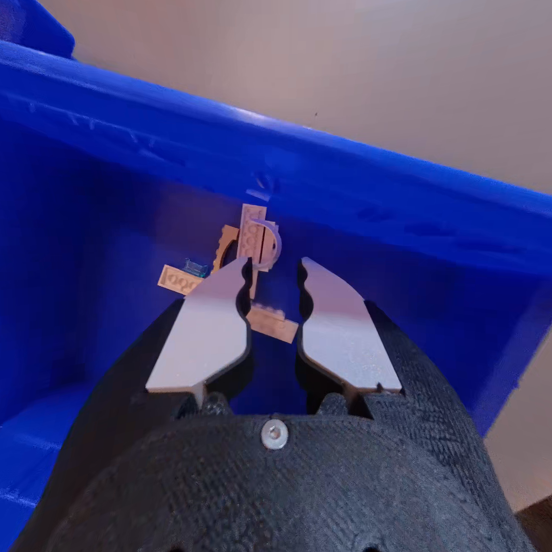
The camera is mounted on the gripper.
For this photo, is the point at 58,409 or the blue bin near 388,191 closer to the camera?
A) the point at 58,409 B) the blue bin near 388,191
B
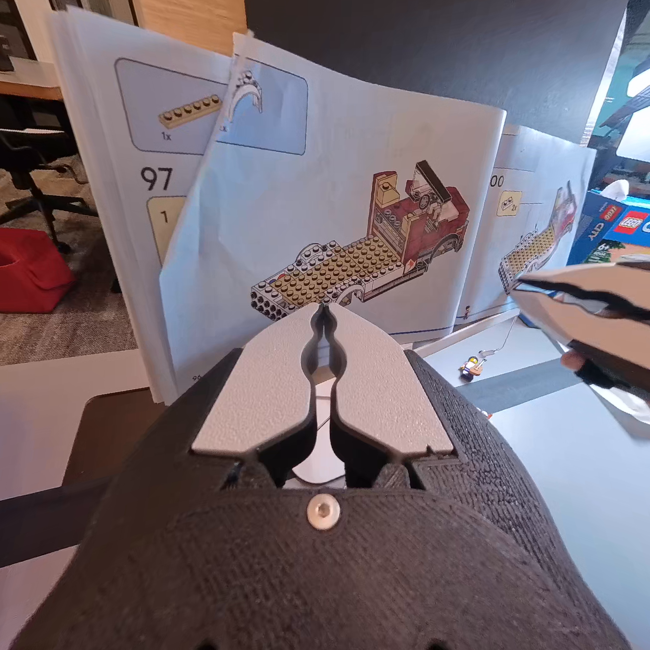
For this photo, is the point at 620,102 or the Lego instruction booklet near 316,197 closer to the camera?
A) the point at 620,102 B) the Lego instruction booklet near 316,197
B
